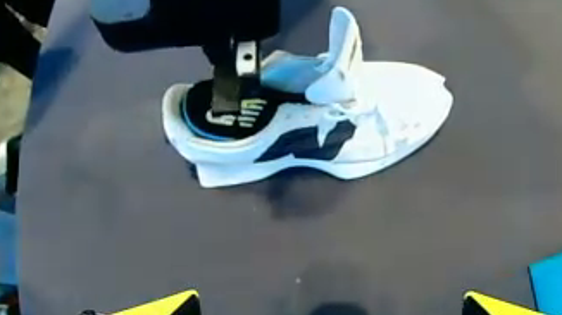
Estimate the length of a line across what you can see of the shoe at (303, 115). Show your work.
Physical size ≈ 24.2 cm
Opposite edges: (197, 166), (410, 64)
Size in the image = sqrt((410 - 197)^2 + (166 - 64)^2) = 236 px
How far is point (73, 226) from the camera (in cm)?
36.7
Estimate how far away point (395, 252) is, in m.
0.362
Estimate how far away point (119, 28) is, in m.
0.156
